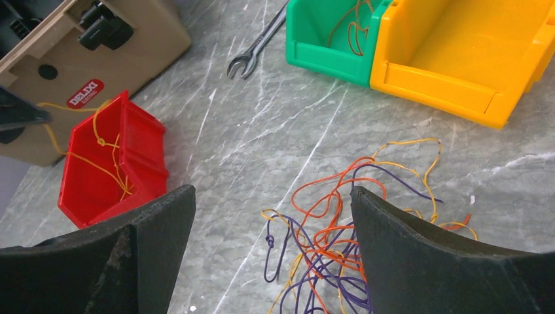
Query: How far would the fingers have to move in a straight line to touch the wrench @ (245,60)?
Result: around 0.340 metres
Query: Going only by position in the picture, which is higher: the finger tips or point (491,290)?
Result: the finger tips
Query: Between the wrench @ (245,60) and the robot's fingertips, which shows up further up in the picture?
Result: the wrench @ (245,60)
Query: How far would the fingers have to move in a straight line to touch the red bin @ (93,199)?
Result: around 0.373 metres
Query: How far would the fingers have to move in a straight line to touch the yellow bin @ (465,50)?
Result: around 0.268 metres
